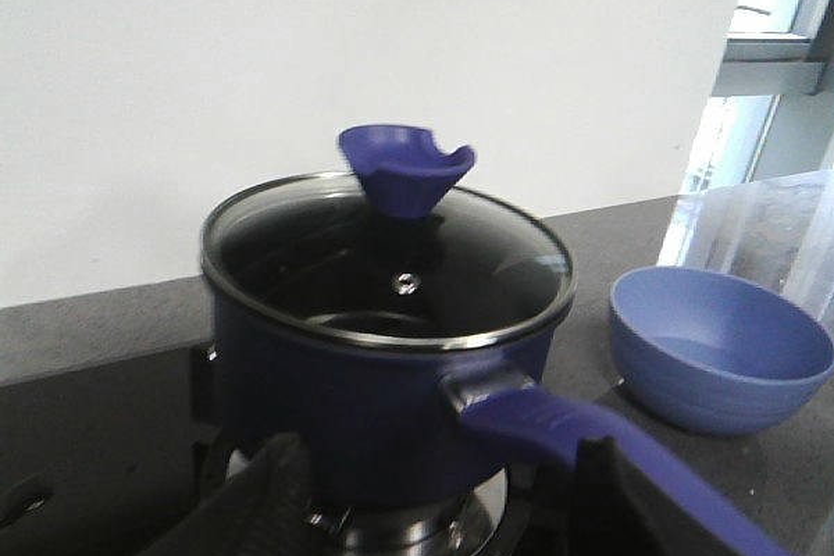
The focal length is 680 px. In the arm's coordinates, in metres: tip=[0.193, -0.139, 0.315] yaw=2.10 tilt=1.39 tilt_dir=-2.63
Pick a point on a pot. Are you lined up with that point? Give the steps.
Pot: pixel (363, 416)
Spot straight below the gripper: below the picture
Error right in the picture ~ -0.019 m
Error up in the picture ~ 0.113 m
Picture right, in the arm's axes = (cos(yaw), sin(yaw)) = (cos(2.10), sin(2.10)) = (-0.505, 0.863)
Picture up, in the arm's axes = (-sin(yaw), cos(yaw)) = (-0.863, -0.505)
Move = error right * picture right + error up * picture up = -0.019 * (-0.505, 0.863) + 0.113 * (-0.863, -0.505) = (-0.088, -0.073) m
Target = tip + move = (0.193, -0.139) + (-0.088, -0.073) = (0.105, -0.212) m
Distance to move = sqrt((-0.088)**2 + (-0.073)**2) = 0.114 m
Lined up (within 0.02 m)? 0.114 >= 0.02, so no
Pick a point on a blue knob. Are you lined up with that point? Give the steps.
Blue knob: pixel (406, 171)
Spot straight below the gripper: below the picture
Error right in the picture ~ -0.013 m
Error up in the picture ~ 0.177 m
Picture right, in the arm's axes = (cos(yaw), sin(yaw)) = (cos(2.10), sin(2.10)) = (-0.505, 0.863)
Picture up, in the arm's axes = (-sin(yaw), cos(yaw)) = (-0.863, -0.505)
Move = error right * picture right + error up * picture up = -0.013 * (-0.505, 0.863) + 0.177 * (-0.863, -0.505) = (-0.146, -0.101) m
Target = tip + move = (0.193, -0.139) + (-0.146, -0.101) = (0.047, -0.240) m
Distance to move = sqrt((-0.146)**2 + (-0.101)**2) = 0.178 m
Lined up (within 0.02 m)? 0.178 >= 0.02, so no
